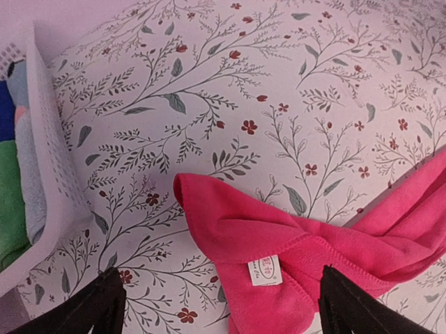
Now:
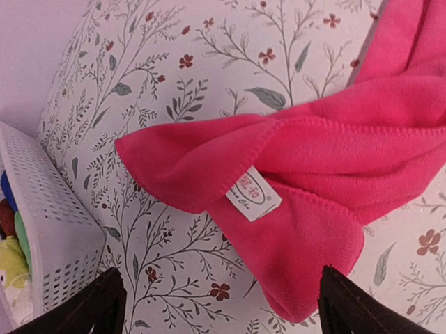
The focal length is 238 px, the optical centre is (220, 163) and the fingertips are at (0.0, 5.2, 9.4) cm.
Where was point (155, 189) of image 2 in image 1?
[200, 237]
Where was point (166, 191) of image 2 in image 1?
[208, 242]
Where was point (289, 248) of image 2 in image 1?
[266, 309]
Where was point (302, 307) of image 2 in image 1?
out of view
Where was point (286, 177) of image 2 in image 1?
[287, 266]
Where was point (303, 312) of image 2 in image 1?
out of view
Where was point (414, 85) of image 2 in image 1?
[387, 251]
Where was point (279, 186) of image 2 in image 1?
[282, 271]
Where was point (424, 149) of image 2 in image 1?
[372, 288]
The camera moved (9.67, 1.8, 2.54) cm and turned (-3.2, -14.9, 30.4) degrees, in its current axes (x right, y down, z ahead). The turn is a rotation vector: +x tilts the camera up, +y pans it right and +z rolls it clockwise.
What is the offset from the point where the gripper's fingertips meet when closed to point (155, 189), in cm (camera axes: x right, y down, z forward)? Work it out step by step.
Same point in image 1: (200, 237)
Lens distortion: small
With the camera's turn undone = (200, 237) rotated by (3.2, 14.9, -30.4) degrees = (297, 209)
Disparity in x = 297 - 155 = 142 px
Pixels from centre = 297 - 220 = 77 px
Depth = (focal length × move right - pixels from centre × move ahead) / disparity = (238 × 9.67 - 77 × 2.54) / 142 = (2301.46 - 195.58) / 142 = 2105.88 / 142 = 14.8 cm
Right of the camera ≈ -4.2 cm
Down from the camera ≈ 1.7 cm
From the fingertips = (right, down, depth) - fingertips = (-4.2, 1.7, 14.8) - (0.0, 5.2, 9.4) = (-4.2, -3.5, 5.4) cm
Is that point where the fingertips would close? no
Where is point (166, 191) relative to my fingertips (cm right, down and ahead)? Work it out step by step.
Same point in image 1: (208, 242)
Lens distortion: small
With the camera's turn undone = (208, 242) rotated by (3.2, 14.9, -30.4) degrees = (307, 210)
Disparity in x = 307 - 166 = 141 px
Pixels from centre = 307 - 220 = 87 px
Depth = (focal length × move right - pixels from centre × move ahead) / disparity = (238 × 9.67 - 87 × 2.54) / 141 = (2301.46 - 220.98) / 141 = 2080.48 / 141 = 14.8 cm
Right of the camera = (x - centre x) × depth / focal length = (166 - 220) × 14.8 / 238 = -3.4 cm
Down from the camera = (y - centre y) × depth / focal length = (191 - 163) × 14.8 / 238 = 1.7 cm
From the fingertips = (right, down, depth) - fingertips = (-3.4, 1.7, 14.8) - (0.0, 5.2, 9.4) = (-3.4, -3.5, 5.4) cm
Is that point where the fingertips would close? no
